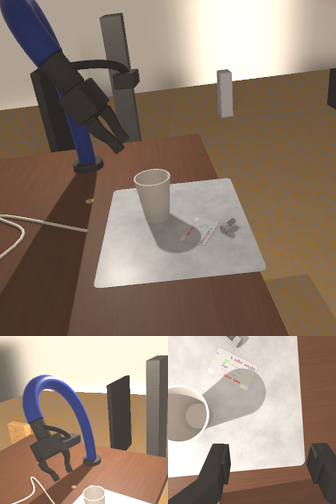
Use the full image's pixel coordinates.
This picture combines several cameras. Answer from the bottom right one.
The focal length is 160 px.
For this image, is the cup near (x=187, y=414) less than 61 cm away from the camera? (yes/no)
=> Yes.
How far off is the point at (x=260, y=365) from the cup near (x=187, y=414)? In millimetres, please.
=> About 172 mm, straight-line.
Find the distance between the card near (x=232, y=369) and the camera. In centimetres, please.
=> Maybe 30.8 cm.
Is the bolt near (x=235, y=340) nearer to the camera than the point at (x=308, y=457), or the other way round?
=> The point at (x=308, y=457) is closer.
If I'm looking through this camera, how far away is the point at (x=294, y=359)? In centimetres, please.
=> Depth: 31.8 cm.
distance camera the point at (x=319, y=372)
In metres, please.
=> Depth: 0.322 m.
